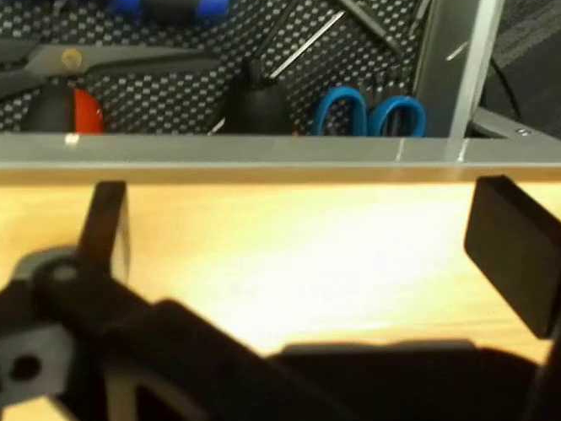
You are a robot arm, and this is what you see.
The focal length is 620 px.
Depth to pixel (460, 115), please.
36.7 centimeters
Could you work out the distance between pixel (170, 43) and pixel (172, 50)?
0.4 centimeters
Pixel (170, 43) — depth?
33.9 centimeters
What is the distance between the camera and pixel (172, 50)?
33.9 centimeters
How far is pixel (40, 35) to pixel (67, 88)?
3.1 centimeters
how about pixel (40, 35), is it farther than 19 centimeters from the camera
yes
